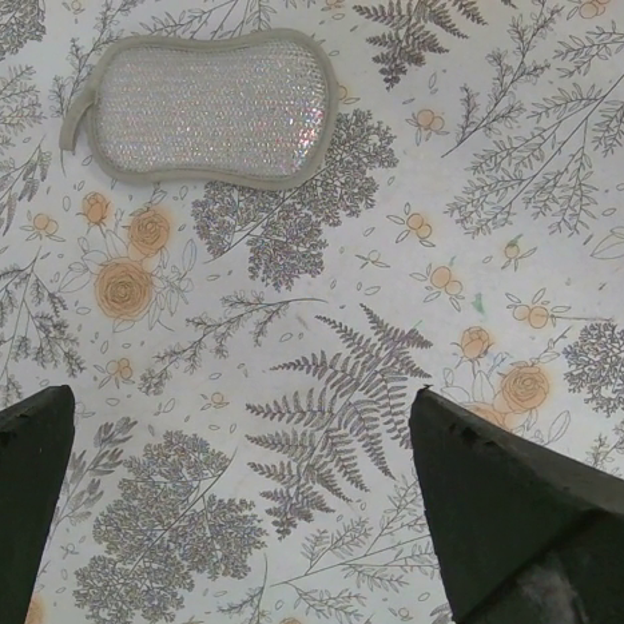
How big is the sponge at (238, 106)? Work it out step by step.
Physical span ≈ 15.8 cm
Edge pixels: (76, 96), (337, 113)
Span in the image = √((337 − 76)² + (113 − 96)²) = 262 px
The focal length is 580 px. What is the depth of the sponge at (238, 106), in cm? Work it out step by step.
Depth = focal length × physical span ÷ span in the image = 580 × 15.8 ÷ 262 = 35.0 cm
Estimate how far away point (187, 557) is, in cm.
37.9
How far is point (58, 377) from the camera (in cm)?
38.4
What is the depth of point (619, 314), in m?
0.330
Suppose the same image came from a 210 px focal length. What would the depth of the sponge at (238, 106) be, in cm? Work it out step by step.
Depth = focal length × physical span ÷ span in the image = 210 × 15.8 ÷ 262 = 12.7 cm
